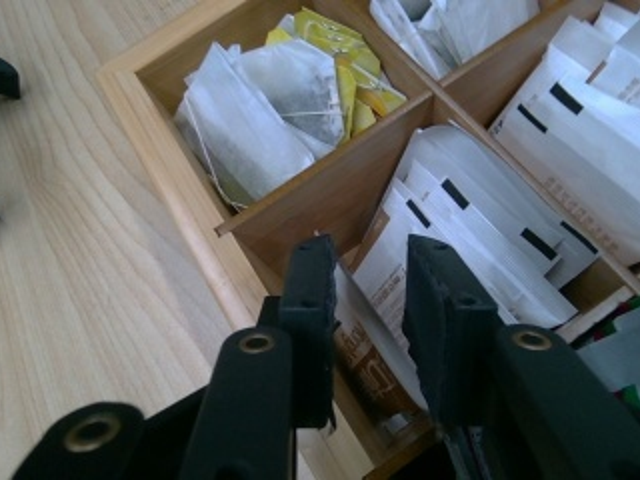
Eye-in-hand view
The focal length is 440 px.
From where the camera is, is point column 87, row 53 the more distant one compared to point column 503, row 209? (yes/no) Yes.
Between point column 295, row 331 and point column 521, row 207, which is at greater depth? point column 521, row 207
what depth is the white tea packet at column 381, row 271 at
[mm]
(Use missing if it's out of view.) 132
